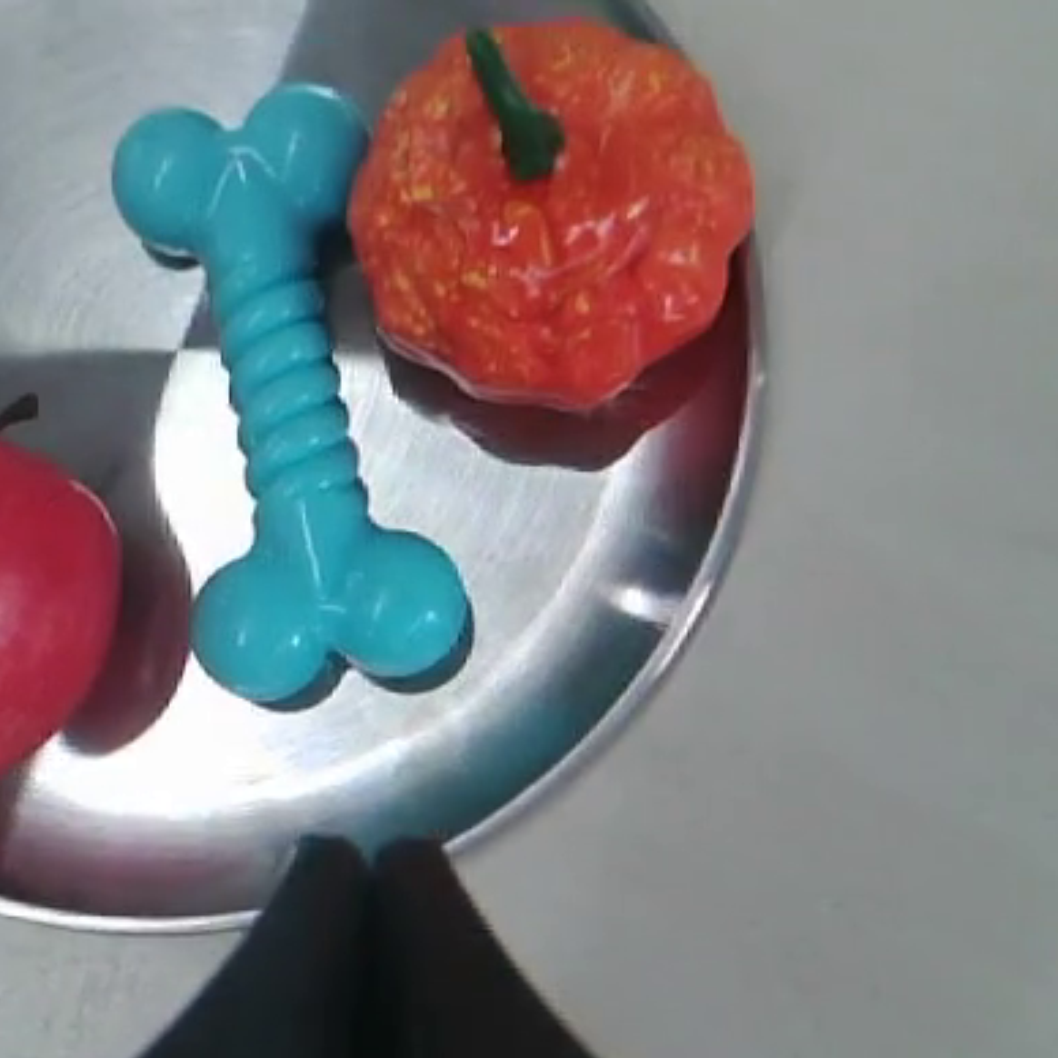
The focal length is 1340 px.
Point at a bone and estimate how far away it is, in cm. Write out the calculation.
Location: (325, 587)
Edge pixels: (231, 132), (337, 658)
Size in pixels = sqrt((337 - 231)^2 + (658 - 132)^2) = 537 px
Physical size: about 11.7 cm
Depth = focal length * physical size / size in pixels = 1340 * 11.7 / 537 = 29.2 cm
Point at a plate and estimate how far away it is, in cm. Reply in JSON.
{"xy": [156, 819], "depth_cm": 29.8}
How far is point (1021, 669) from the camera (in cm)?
29.3
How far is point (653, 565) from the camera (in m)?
0.296
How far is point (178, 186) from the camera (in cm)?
29.3
